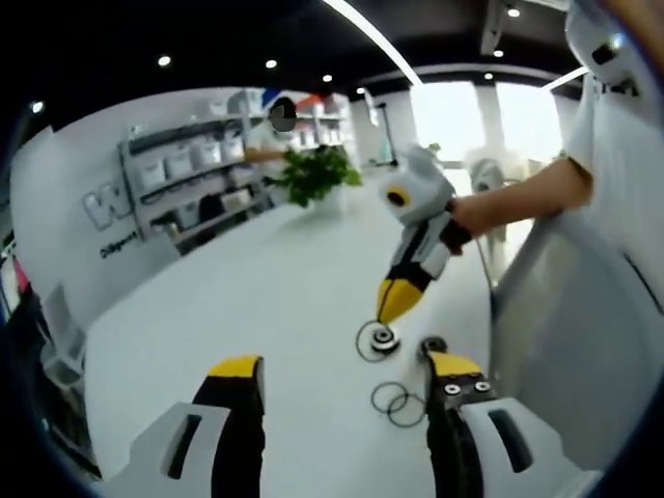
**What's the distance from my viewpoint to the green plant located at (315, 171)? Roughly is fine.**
32 in

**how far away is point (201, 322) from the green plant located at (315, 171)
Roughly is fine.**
26 in

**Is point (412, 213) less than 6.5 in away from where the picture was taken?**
no

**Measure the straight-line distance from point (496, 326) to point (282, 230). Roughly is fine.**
32 in

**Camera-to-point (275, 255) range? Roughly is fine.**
26 in

